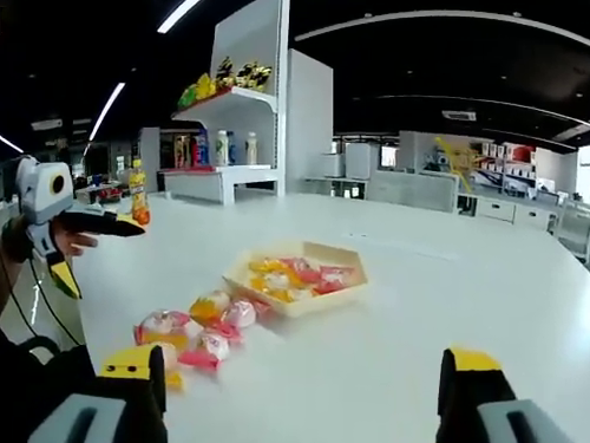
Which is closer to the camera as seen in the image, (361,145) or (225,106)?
(225,106)

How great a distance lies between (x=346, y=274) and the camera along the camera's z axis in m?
0.340

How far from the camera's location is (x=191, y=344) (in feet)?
0.677

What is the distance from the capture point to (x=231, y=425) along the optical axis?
0.138 metres

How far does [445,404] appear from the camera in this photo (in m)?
0.061

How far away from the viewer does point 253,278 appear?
1.171 ft

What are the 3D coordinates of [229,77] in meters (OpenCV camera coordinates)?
(-0.314, -0.689, 1.012)

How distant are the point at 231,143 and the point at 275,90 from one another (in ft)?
1.307

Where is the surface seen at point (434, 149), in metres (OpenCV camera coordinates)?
(3.863, -2.049, 5.922)

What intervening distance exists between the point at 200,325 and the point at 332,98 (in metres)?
3.967

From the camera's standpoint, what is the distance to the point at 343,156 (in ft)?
9.240

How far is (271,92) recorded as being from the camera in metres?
1.202

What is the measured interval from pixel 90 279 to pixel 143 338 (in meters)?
0.273

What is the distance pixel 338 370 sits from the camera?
0.661 feet

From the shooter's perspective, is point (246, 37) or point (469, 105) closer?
point (246, 37)

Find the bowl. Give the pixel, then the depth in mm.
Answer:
[296, 280], 344 mm

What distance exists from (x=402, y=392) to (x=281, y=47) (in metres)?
1.489

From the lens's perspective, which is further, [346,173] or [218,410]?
[346,173]
